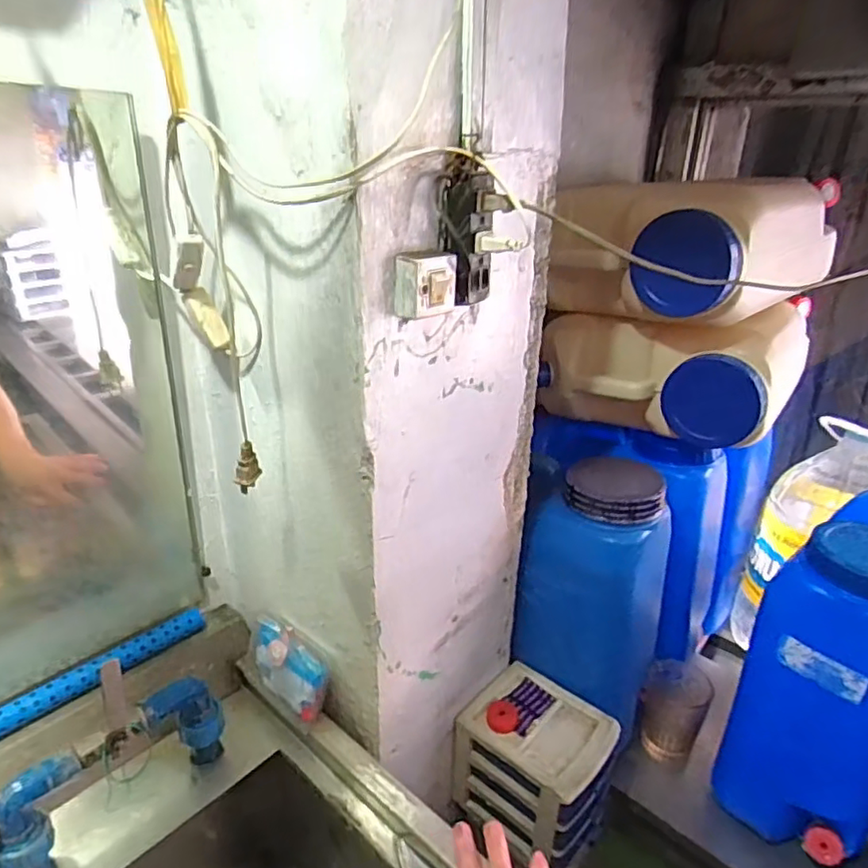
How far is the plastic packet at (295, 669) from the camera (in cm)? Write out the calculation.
Edges: (254, 632), (324, 700)
Real span ≈ 10.8 cm
Apparent span = √((324 - 254)² + (700 - 632)²) = 98 px
Focal length ≈ 620 px
Distance = focal length × real span / apparent span = 620 × 10.8 / 98 = 68.3 cm
